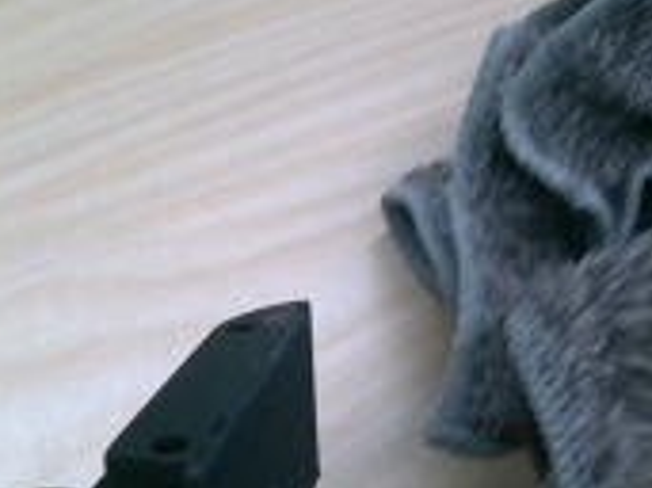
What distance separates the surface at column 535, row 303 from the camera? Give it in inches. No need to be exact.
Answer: 5 in
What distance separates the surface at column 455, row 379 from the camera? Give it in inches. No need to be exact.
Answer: 5 in
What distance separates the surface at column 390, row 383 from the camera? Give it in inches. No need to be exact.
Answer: 7 in
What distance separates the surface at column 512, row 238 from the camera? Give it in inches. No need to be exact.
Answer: 6 in
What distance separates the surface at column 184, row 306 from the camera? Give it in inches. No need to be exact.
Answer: 7 in
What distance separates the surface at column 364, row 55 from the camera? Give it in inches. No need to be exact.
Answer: 9 in
